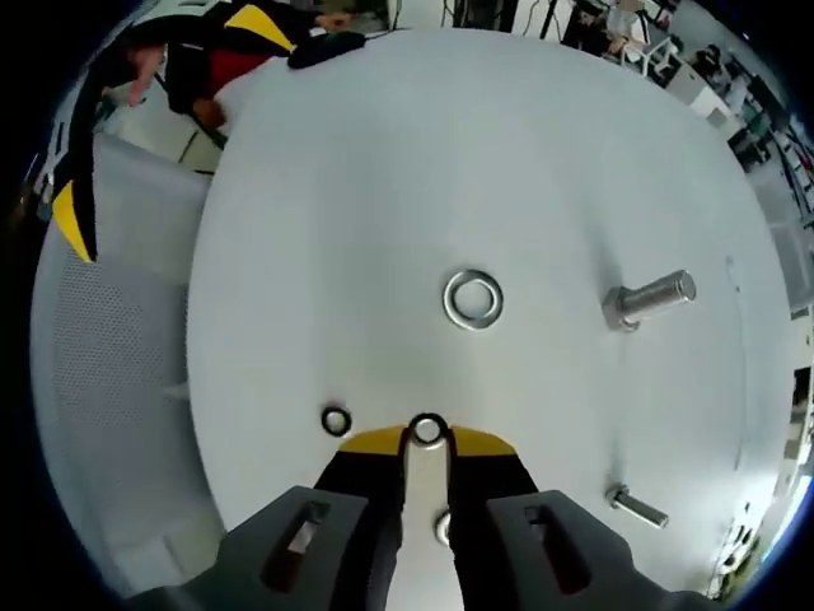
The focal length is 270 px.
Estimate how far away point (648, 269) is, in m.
0.148
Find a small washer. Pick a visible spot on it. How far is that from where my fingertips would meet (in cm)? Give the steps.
Where the fingertips would meet: pixel (424, 434), depth ≈ 12.5 cm
Small washer: pixel (473, 323), depth ≈ 14.3 cm
Forward = object depth − fingertip depth = 14.3 − 12.5 = 1.8 cm
Right of the fingertips ≈ 2.7 cm
Down from the fingertips ≈ -5.5 cm
Straight-line distance = √(forward² + right² + down²) = √(1.8² + 2.7² + (-5.5)²) = 6.4 cm
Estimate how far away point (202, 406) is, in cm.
13.6
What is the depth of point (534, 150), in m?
0.170
